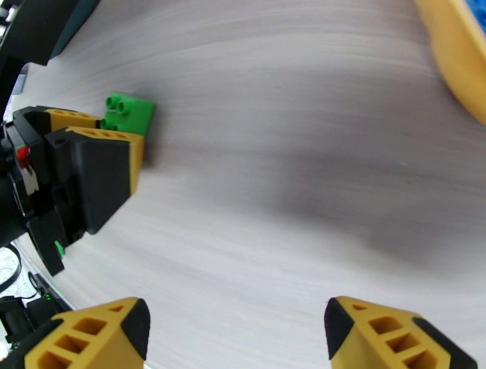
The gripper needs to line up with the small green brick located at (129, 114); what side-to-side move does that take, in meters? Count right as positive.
-0.08

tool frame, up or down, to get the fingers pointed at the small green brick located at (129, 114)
up

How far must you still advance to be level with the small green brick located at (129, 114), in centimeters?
10

